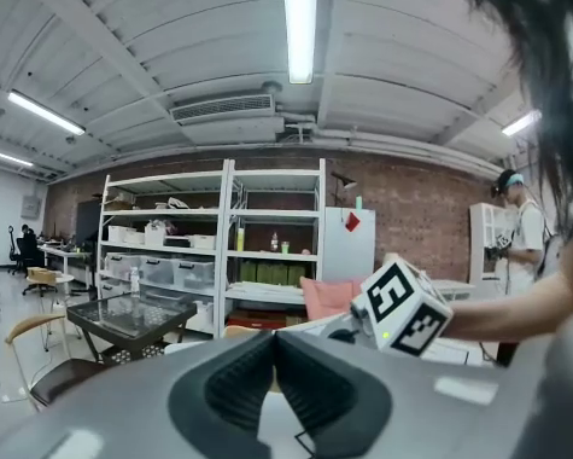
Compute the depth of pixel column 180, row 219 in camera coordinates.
Roughly 235.3 centimetres.
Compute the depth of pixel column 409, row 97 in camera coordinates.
Roughly 177.8 centimetres.
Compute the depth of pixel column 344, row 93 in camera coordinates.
Roughly 191.5 centimetres.
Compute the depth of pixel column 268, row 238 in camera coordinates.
Roughly 241.9 centimetres.
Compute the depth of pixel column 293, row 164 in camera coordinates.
Roughly 256.2 centimetres.
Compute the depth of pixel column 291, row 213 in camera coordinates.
Roughly 183.1 centimetres.
